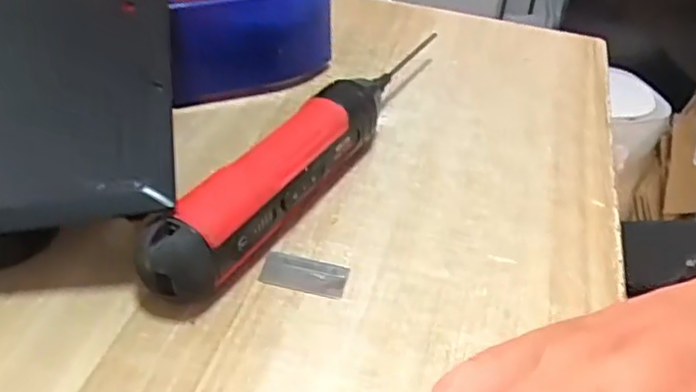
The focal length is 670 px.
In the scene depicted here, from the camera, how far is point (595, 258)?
1.084 ft

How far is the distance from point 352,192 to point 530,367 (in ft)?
0.592

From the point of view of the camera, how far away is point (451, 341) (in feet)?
0.933

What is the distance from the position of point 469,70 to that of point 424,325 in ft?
0.749

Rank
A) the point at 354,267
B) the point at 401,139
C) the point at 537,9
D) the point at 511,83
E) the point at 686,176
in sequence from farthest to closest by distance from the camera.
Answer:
the point at 537,9, the point at 686,176, the point at 511,83, the point at 401,139, the point at 354,267

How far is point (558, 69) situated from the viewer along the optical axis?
483 mm

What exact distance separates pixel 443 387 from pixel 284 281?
4.87 inches

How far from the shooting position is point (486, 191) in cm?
36.3

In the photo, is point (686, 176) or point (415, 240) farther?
point (686, 176)

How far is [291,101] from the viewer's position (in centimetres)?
41.8

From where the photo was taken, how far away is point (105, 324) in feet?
0.908

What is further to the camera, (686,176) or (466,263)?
(686,176)

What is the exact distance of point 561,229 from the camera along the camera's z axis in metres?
0.345

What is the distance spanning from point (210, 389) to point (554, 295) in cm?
16.0

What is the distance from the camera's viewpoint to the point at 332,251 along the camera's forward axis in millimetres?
321

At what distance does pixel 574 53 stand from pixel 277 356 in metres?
0.349

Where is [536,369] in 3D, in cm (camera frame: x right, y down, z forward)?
(5.3, 4.8, 18.8)

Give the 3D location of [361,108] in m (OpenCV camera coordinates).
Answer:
(0.007, -0.048, 0.367)

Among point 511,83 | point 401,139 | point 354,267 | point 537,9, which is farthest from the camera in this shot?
point 537,9

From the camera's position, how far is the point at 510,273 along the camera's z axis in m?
0.319

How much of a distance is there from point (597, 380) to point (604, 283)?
0.154m

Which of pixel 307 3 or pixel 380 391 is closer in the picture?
pixel 380 391

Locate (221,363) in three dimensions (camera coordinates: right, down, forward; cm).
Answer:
(-5.0, 6.7, 26.7)
